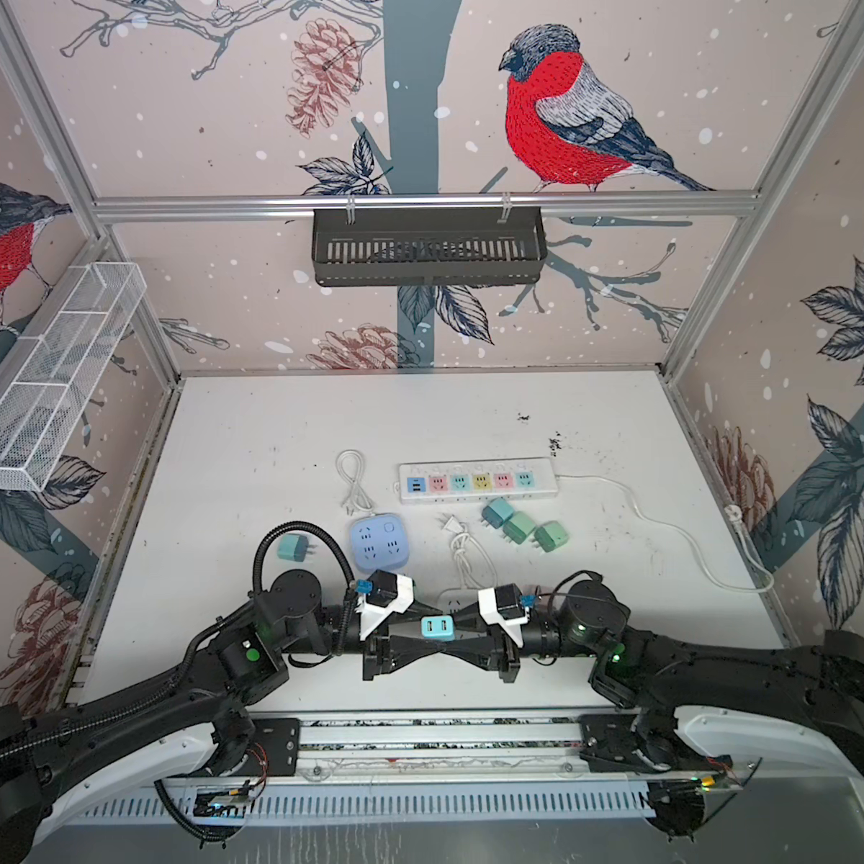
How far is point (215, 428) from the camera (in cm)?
113.3
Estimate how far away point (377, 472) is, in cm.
103.9
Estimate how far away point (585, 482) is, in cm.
104.2
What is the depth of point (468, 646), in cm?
64.6
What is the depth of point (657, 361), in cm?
126.4
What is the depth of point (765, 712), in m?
0.508
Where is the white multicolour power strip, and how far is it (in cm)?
(479, 481), 100.6 cm
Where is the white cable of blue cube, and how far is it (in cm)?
(351, 463), 106.5 cm
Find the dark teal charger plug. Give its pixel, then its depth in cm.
(499, 510), 96.9 cm
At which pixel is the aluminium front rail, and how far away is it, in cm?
(392, 749), 76.1 cm
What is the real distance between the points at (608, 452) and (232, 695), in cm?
84.2
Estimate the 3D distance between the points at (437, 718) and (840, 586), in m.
0.640
